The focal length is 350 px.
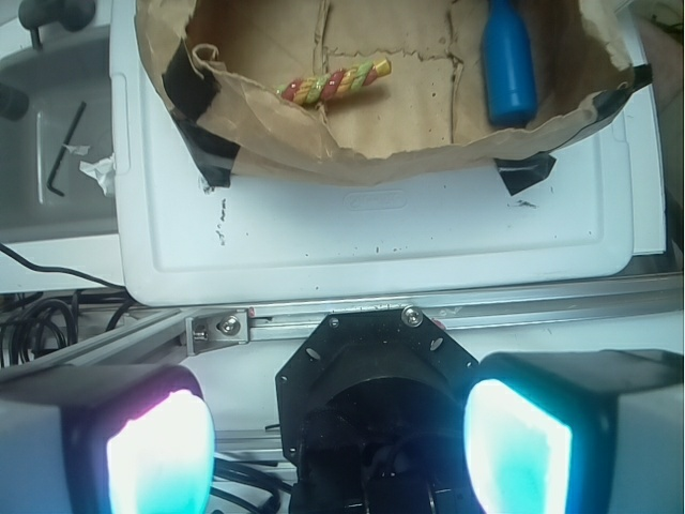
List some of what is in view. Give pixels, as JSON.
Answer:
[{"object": "white tray", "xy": [376, 235]}]

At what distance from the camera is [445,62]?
26.9 centimetres

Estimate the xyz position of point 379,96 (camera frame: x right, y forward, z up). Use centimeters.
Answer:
(4.2, 27.0, 12.8)

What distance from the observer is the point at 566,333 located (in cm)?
26.9

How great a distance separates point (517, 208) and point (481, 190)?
0.104 feet

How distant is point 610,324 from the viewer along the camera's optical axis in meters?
0.268

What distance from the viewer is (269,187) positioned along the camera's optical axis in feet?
0.915

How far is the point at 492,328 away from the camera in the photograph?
27.2cm

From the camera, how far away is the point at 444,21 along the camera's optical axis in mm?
270

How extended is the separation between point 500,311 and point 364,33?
0.800 feet

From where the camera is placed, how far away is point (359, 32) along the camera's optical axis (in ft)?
0.898

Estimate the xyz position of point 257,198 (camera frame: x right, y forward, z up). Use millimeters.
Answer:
(-54, 279, 50)

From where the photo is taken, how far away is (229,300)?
276 mm
